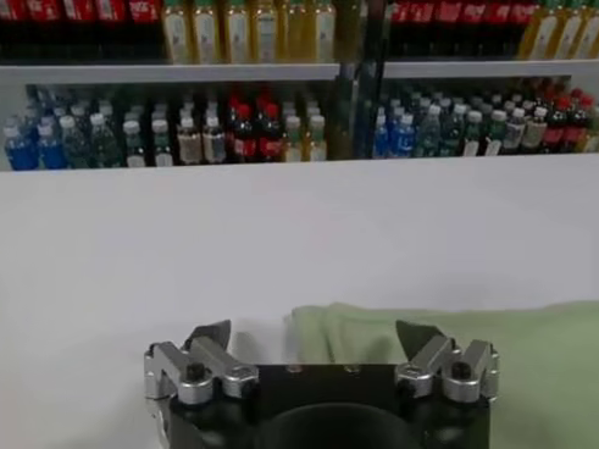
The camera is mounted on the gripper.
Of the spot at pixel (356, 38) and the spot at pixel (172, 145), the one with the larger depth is the spot at pixel (172, 145).
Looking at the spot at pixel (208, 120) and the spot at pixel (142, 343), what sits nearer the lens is the spot at pixel (142, 343).
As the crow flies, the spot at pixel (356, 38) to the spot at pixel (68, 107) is 81.0 centimeters.
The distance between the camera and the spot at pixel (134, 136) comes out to 106.5 centimeters.
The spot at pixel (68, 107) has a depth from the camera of 111.9 centimeters.
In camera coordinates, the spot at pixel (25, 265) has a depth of 26.7 centimeters.
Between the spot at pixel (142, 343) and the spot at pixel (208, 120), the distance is 95.1 centimeters.
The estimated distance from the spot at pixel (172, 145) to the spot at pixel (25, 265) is 89.5 centimeters.
